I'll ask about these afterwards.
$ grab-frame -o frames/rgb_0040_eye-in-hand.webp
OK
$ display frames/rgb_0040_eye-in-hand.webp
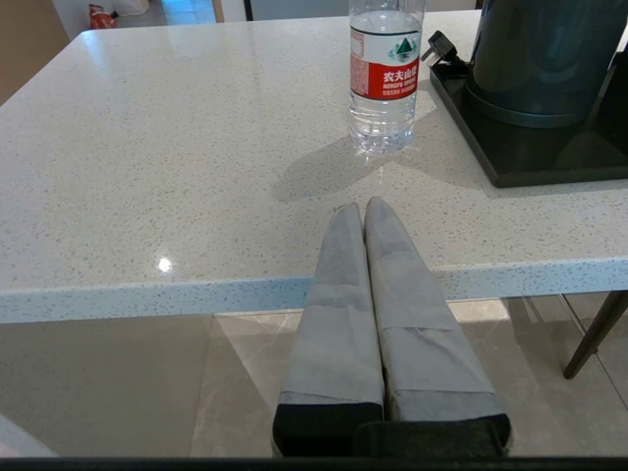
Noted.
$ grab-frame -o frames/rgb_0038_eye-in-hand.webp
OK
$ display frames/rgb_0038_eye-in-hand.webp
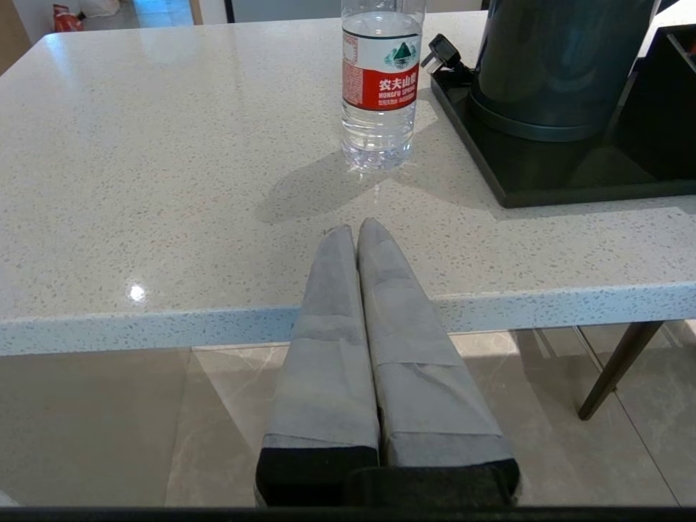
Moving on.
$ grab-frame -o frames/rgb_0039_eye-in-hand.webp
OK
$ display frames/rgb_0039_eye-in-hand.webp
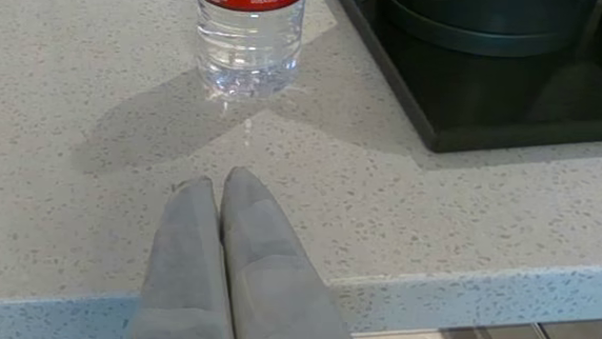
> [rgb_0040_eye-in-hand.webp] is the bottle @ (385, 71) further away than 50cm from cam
no
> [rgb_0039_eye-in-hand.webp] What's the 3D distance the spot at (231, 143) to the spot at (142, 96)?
roughly 7.5cm
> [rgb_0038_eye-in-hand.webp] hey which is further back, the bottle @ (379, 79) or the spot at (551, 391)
the spot at (551, 391)
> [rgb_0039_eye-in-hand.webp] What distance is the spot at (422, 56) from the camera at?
roughly 49.6cm
